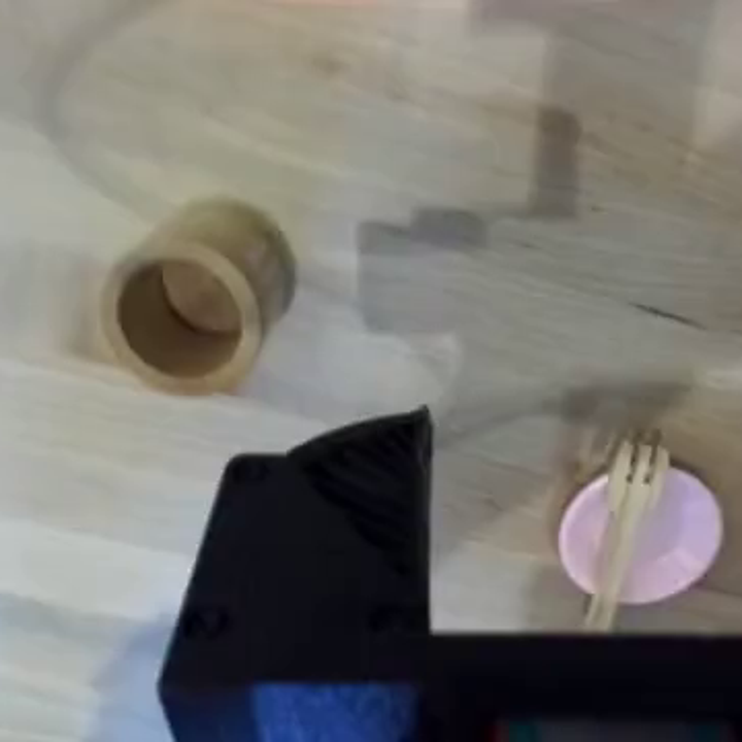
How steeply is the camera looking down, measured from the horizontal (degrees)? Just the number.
67
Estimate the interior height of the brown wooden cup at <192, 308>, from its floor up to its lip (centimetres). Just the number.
4.9
